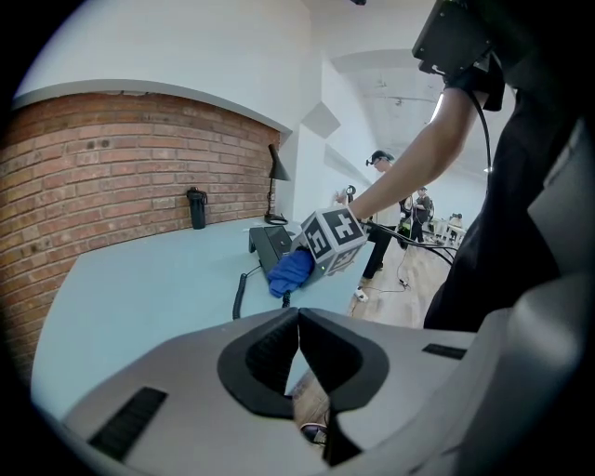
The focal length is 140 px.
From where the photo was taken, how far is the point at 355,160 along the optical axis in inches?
79.01

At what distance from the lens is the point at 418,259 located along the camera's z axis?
2374 millimetres

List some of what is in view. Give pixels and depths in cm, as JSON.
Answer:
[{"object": "telephone", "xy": [270, 242], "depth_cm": 40.3}, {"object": "cloth", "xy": [291, 271], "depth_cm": 27.2}]

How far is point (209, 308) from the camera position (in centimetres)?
23.8

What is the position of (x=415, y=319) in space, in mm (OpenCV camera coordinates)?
(1156, 820, 1036)

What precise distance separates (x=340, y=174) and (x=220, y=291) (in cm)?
206.9

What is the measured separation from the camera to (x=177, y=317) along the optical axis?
196 mm

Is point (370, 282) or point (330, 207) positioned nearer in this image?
point (330, 207)

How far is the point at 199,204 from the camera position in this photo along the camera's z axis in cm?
60.5

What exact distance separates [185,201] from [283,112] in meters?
0.835

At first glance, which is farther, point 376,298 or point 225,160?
point 376,298

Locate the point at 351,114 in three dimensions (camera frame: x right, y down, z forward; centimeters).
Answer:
(74.1, -169.2, 151.7)

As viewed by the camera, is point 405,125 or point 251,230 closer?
point 251,230

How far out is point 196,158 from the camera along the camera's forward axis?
57.3cm

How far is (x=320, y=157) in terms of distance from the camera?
1.166 m

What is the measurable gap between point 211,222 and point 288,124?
84.2 cm

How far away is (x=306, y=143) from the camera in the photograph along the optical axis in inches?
38.71

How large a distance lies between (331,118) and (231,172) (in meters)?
0.901
